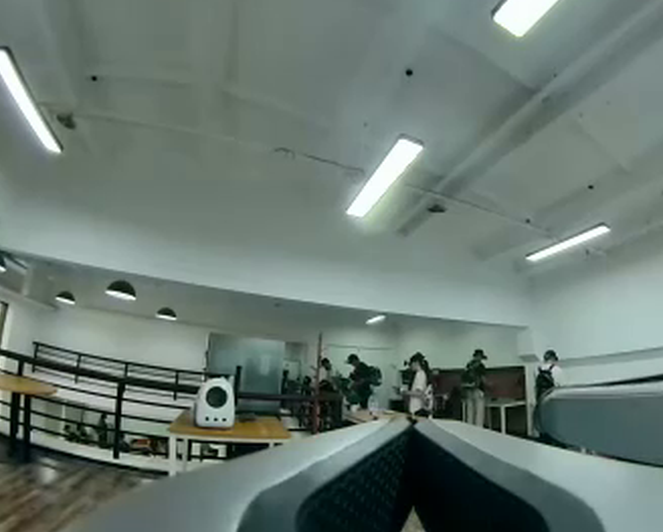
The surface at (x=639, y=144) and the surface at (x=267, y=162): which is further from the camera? The surface at (x=267, y=162)
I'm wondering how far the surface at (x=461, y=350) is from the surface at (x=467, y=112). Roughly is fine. 16 feet
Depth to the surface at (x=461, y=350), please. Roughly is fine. 19 feet
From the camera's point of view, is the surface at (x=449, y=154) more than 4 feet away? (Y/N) Y
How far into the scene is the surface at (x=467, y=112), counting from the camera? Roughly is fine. 8 feet
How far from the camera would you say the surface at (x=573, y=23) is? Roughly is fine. 5 feet
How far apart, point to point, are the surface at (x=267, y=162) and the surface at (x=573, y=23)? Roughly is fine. 11 feet
